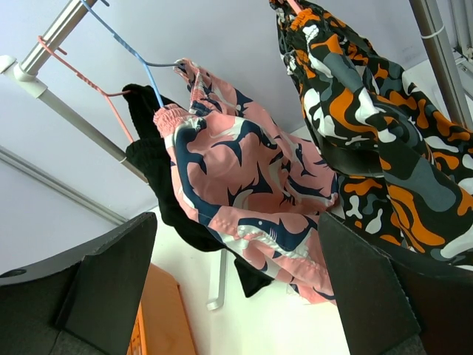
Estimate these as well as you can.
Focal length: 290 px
1. How much more forward travel do the fingers need to be level with the pink shorts @ (251, 192)? (Unit: cm) Answer in a sentence.
That'd be 13.4 cm.
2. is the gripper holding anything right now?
no, nothing between the fingers
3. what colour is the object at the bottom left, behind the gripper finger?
it's orange.
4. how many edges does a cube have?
twelve
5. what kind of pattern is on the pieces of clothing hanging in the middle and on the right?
a camouflage-like pattern
6. What distance along the pointing axis separates the jaws from the camouflage shorts @ (369, 133)? (Unit: cm) Tell me briefly.
Looks like 8.0 cm.
